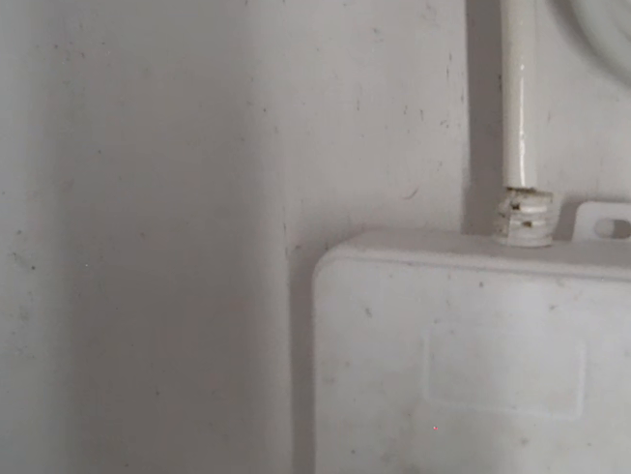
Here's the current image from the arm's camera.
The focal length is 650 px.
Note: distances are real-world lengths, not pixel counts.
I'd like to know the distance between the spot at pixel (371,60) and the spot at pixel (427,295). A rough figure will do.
6 cm

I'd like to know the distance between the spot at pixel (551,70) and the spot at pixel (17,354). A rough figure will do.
17 cm

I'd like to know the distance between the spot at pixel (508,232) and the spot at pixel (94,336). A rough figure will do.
12 cm

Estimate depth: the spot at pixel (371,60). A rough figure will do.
15 cm

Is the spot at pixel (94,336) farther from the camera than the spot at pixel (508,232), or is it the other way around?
the spot at pixel (94,336)

